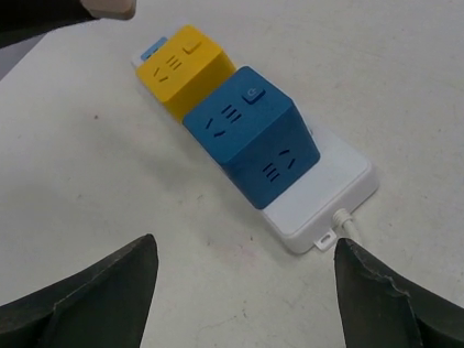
Input: Is the yellow cube @ (190, 66) misaligned with the gripper's forward direction by a distance of more than 3.6 cm? Return a boolean.
Output: True
Input: Work out the camera-relative left/right, up/down and forward/back move that takes the blue cube @ (249, 124) to the spot where the yellow cube @ (190, 66) is. Roughly is fine.
Output: 4 cm left, 5 cm up and 5 cm forward.
